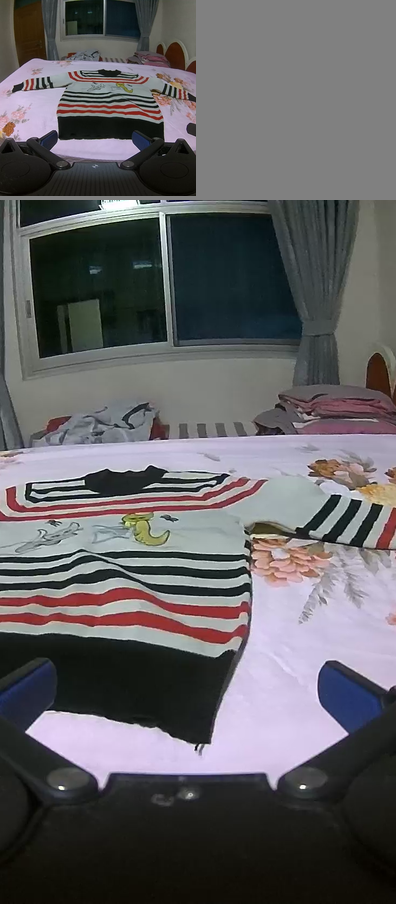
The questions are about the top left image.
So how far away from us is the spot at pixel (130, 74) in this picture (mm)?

747

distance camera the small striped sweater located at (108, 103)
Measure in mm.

461

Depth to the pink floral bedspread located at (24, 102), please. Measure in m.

0.448

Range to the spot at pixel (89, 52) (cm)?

186.8

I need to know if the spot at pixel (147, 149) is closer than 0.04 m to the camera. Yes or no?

no

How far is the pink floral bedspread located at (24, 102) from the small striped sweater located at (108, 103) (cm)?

38.8

